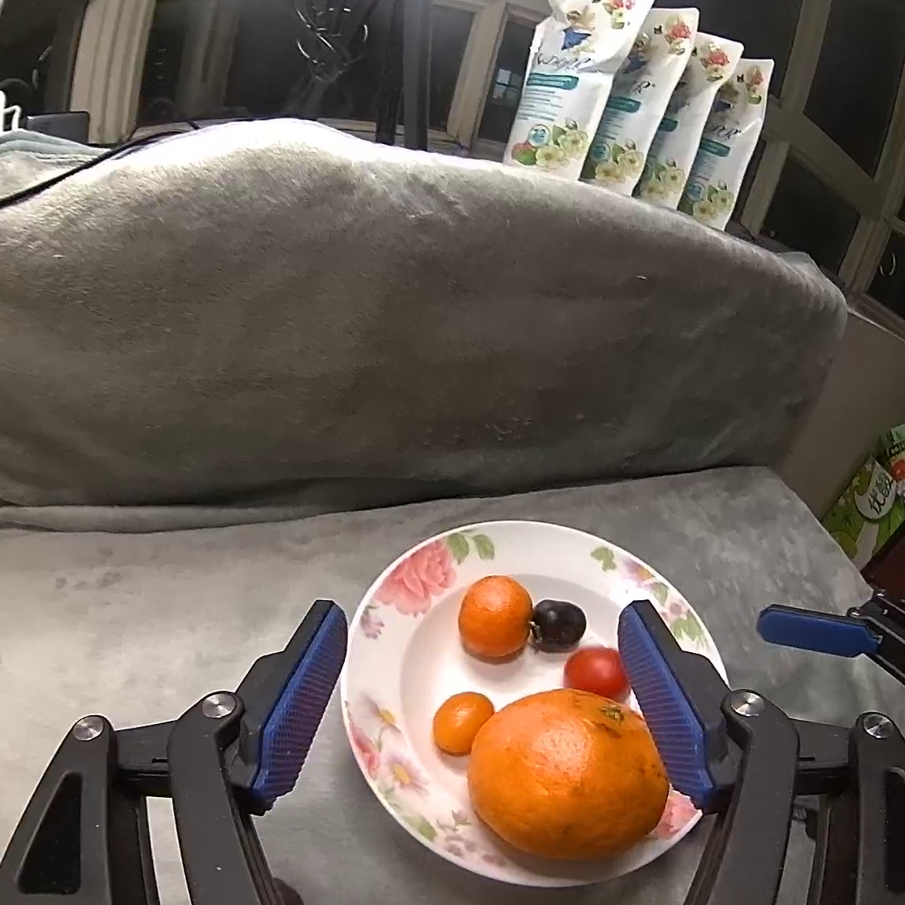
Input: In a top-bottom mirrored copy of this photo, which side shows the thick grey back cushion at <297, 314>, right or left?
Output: left
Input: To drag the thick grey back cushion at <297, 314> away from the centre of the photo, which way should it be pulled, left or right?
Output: left
